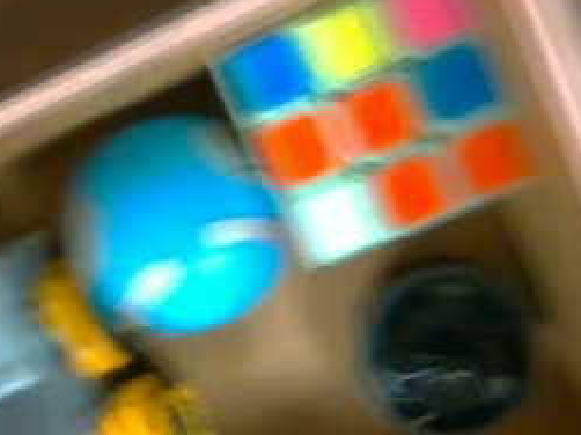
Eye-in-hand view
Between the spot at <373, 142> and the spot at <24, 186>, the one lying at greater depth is the spot at <24, 186>.
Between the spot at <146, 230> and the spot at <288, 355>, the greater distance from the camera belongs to the spot at <288, 355>.
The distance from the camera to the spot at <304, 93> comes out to 0.18 meters.
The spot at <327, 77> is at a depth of 0.18 meters.
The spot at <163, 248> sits 0.18 meters from the camera.
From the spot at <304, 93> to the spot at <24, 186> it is 0.11 meters.
